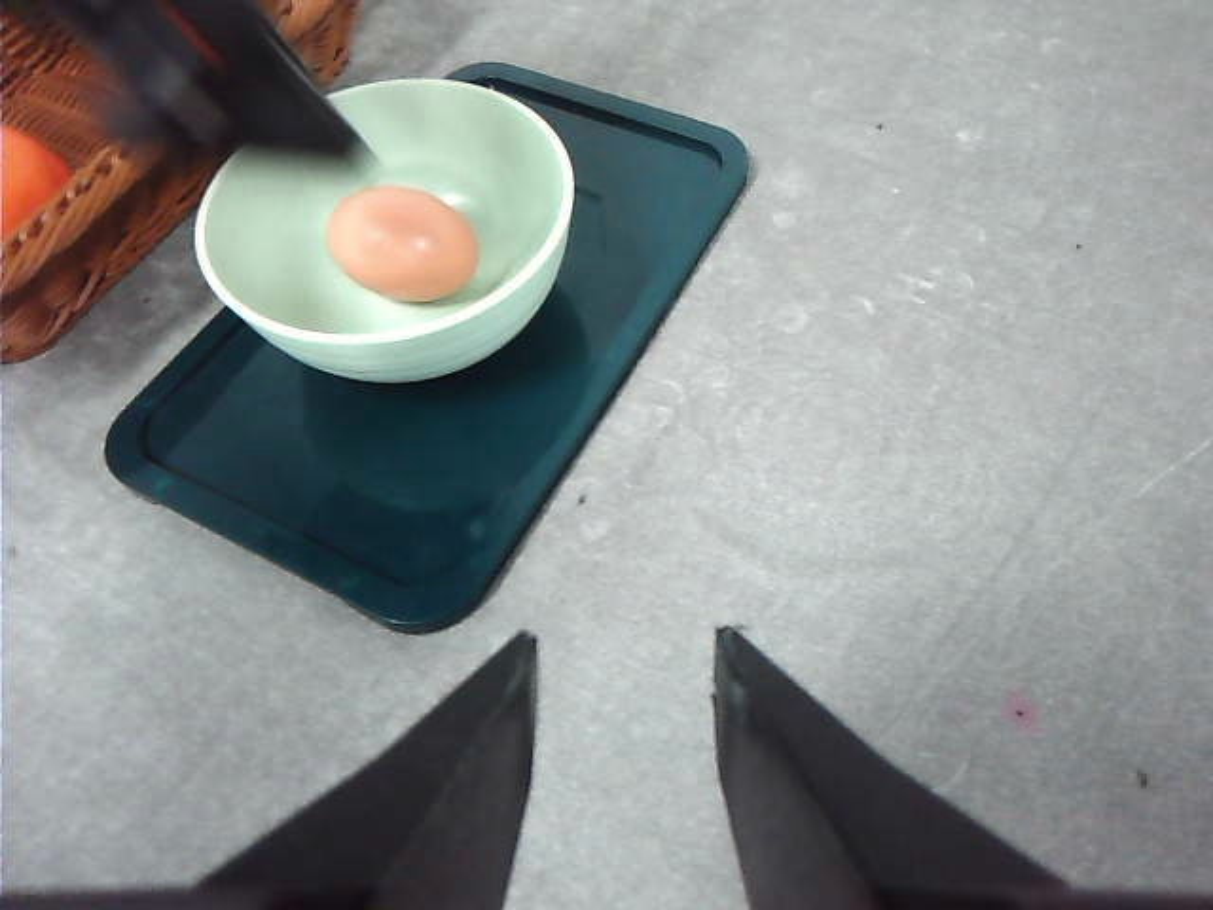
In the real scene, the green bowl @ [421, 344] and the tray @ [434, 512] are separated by 63 millimetres, point to point.
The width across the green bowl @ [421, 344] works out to 128 millimetres.
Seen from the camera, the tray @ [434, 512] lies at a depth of 306 millimetres.
